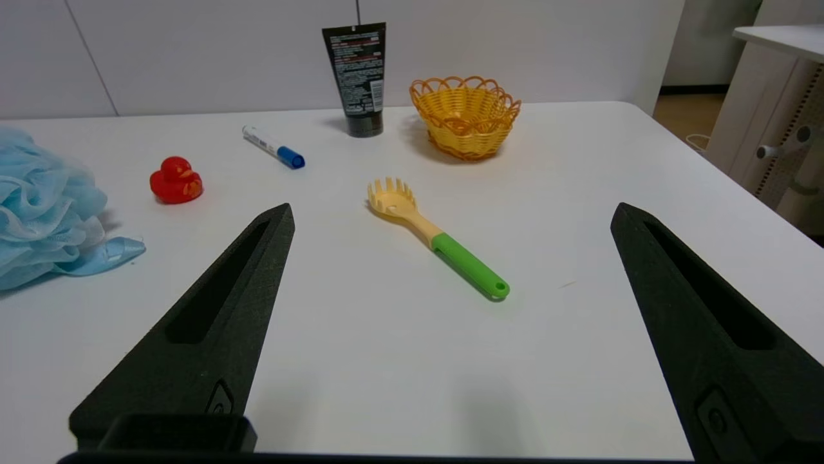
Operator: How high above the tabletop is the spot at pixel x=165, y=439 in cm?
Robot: 15.0 cm
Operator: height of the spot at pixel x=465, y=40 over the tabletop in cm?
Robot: 9.4 cm
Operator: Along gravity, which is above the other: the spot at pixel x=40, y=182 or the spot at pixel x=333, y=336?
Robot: the spot at pixel x=40, y=182
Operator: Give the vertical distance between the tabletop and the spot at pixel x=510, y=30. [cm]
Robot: 10.5 cm
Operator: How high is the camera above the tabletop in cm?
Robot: 20.3 cm
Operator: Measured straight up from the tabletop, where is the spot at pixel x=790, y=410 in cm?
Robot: 14.4 cm
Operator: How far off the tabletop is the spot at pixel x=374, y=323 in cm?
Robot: 0.0 cm
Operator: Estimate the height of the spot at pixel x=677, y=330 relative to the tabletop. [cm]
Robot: 13.6 cm
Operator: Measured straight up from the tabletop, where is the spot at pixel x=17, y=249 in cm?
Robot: 4.0 cm
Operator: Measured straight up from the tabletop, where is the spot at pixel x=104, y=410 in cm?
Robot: 14.9 cm
